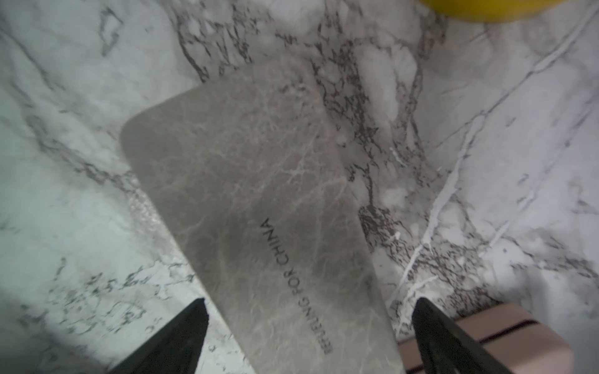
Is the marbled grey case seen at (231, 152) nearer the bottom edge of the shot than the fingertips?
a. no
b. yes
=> a.
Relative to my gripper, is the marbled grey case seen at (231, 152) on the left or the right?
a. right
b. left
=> b.
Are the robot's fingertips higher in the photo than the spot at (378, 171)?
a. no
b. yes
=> a.
